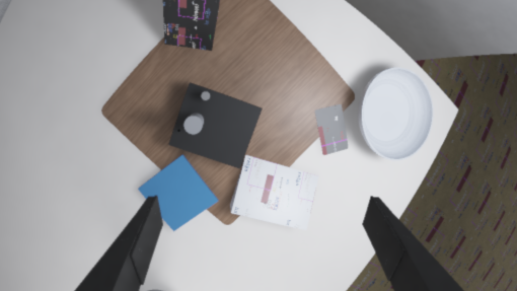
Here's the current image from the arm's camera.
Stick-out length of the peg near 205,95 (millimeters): 24
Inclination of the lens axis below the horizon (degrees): 76
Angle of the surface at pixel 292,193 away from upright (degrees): 70
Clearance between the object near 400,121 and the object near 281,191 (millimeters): 108
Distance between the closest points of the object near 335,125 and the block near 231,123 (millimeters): 102
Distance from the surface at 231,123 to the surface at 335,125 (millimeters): 196
